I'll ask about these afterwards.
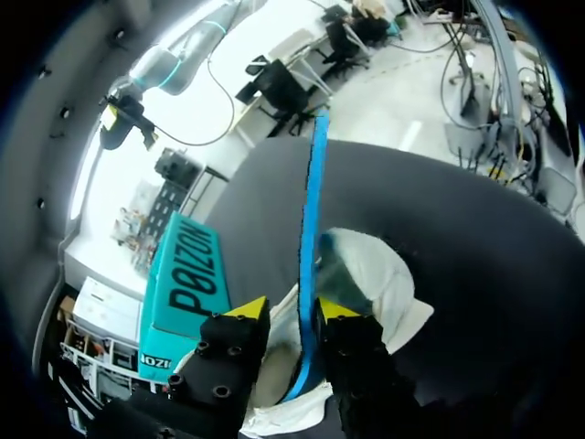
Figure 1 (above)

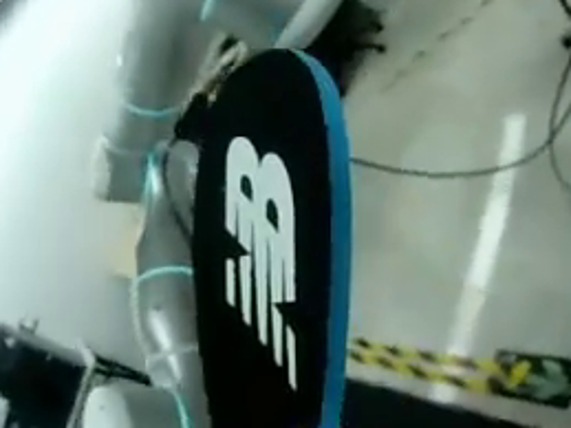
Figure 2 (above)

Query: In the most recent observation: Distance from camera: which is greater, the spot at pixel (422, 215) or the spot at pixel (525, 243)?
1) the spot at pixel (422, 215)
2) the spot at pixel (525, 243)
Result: 1) the spot at pixel (422, 215)
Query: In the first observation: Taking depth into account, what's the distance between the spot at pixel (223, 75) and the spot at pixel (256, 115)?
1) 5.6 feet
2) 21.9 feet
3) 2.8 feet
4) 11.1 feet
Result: 3) 2.8 feet
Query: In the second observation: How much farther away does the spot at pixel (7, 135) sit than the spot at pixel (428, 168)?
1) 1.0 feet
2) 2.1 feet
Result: 2) 2.1 feet
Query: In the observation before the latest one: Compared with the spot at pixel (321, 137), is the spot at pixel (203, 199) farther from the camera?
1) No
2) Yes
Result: 2) Yes
